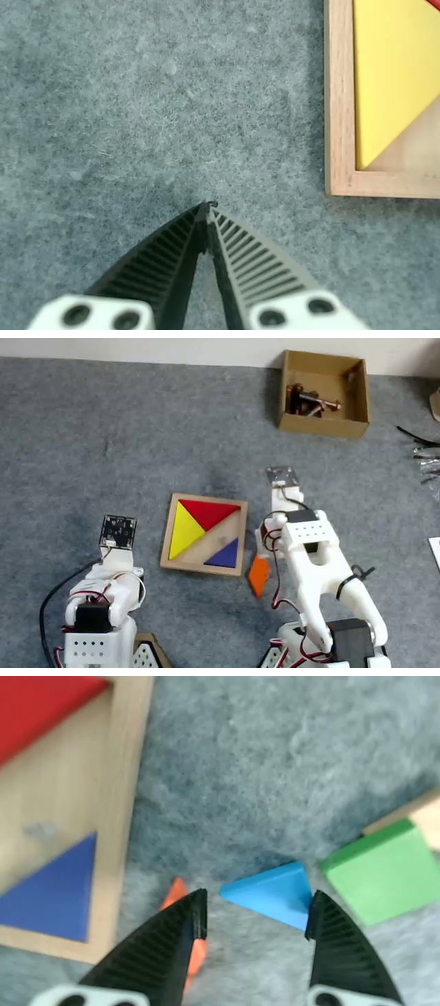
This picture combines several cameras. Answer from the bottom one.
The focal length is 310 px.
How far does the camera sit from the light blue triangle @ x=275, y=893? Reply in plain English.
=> It's roughly 11.7 centimetres from the lens.
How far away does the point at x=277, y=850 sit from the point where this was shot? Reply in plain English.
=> Maybe 12.5 centimetres.
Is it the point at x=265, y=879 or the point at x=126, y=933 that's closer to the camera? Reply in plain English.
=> the point at x=265, y=879
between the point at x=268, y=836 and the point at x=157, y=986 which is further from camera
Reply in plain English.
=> Farther: the point at x=268, y=836
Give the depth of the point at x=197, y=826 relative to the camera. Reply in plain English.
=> Roughly 12.3 centimetres from the viewpoint.
